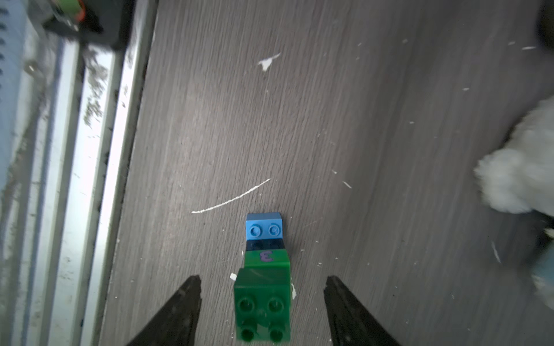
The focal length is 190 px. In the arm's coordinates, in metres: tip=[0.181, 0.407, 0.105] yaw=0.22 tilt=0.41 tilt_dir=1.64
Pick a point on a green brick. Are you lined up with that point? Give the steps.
Green brick: pixel (264, 305)
Where the gripper would land: (263, 232)
Error right in the image ≈ -0.001 m
Error up in the image ≈ -0.019 m
Image right, in the arm's axes = (cos(yaw), sin(yaw)) = (cos(0.22), sin(0.22)) = (0.976, 0.218)
Image up, in the arm's axes = (-sin(yaw), cos(yaw)) = (-0.218, 0.976)
Move = error right × image right + error up × image up = -0.001 × (0.976, 0.218) + (-0.019) × (-0.218, 0.976) = (0.003, -0.019) m
Goal = tip + move = (0.181, 0.407) + (0.003, -0.019) = (0.184, 0.388) m
Distance to move = √(0.003² + (-0.019)²) = 0.019 m
Lined up (within 0.02 m)? 0.019 < 0.02, so yes
